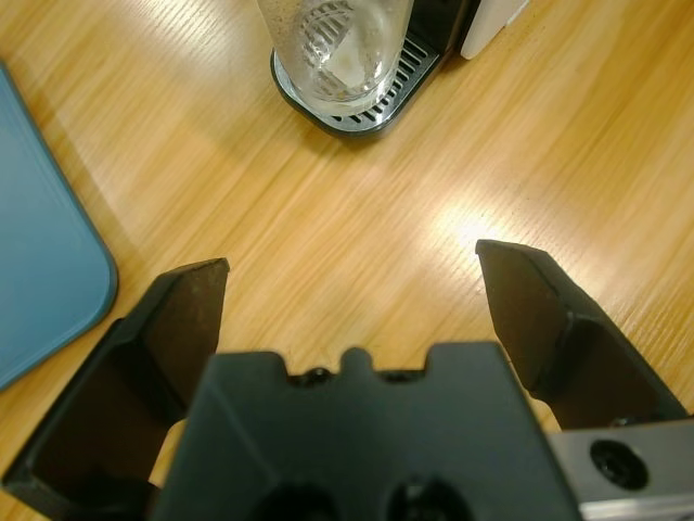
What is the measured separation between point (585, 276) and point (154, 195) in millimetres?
279

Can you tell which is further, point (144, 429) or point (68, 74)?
point (68, 74)

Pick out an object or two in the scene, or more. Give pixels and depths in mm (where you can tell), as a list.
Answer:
- clear glass tumbler (337, 49)
- teal tray (45, 270): 204 mm

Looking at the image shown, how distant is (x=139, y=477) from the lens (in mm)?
73

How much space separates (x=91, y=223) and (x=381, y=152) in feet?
0.628

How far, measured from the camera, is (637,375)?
0.062 meters

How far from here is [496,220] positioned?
0.671ft

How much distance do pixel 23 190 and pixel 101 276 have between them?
8.3 cm

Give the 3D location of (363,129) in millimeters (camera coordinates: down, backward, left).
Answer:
(-86, -183, -5)

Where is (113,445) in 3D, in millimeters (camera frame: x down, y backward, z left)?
(34, -66, 50)

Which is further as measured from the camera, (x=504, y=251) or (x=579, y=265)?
(x=579, y=265)

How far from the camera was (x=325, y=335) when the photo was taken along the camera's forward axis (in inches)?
7.91

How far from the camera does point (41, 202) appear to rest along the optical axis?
207mm

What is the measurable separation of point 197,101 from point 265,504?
0.799 ft

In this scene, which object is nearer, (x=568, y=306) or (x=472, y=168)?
(x=568, y=306)

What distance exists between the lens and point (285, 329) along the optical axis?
0.661 feet

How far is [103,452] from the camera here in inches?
2.51

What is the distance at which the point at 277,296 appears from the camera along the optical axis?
0.203m
